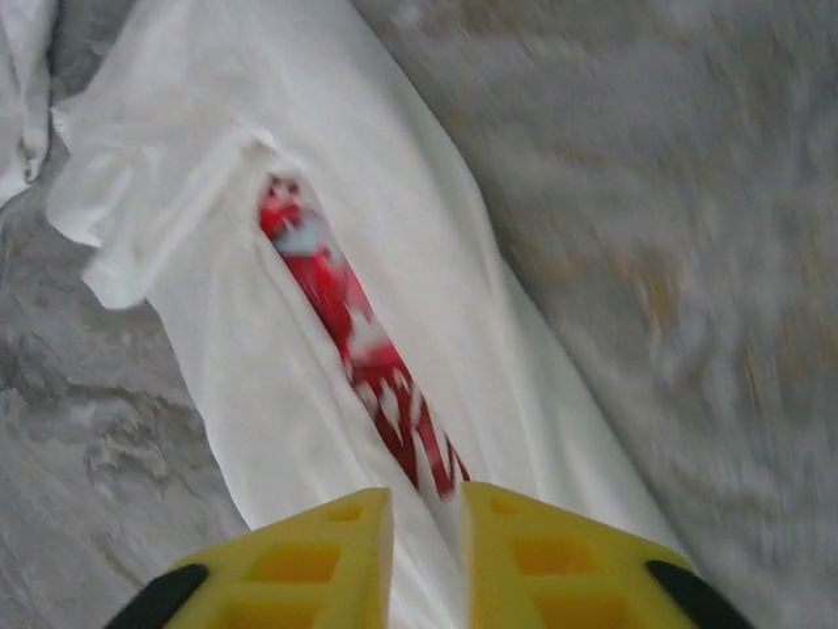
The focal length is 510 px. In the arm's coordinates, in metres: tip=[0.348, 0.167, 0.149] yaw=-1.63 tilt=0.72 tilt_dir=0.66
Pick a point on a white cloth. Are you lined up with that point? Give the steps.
White cloth: pixel (216, 95)
Going straight down, the gripper lands at: (590, 421)
Gap right in the image: about -0.203 m
Gap up in the image: about 0.186 m
Image right, in the arm's axes = (cos(yaw), sin(yaw)) = (cos(-1.63), sin(-1.63)) = (-0.059, -0.998)
Image up, in the arm's axes = (-sin(yaw), cos(yaw)) = (0.998, -0.059)
Move = gap right * image right + gap up * image up = -0.203 * (-0.059, -0.998) + 0.186 * (0.998, -0.059) = (0.198, 0.192) m
New position = tip + move = (0.348, 0.167) + (0.198, 0.192) = (0.546, 0.359) m
Length of the move = sqrt(0.198^2 + 0.192^2) = 0.276 m
Lined up (within 0.02 m)? 0.276 >= 0.02, so no
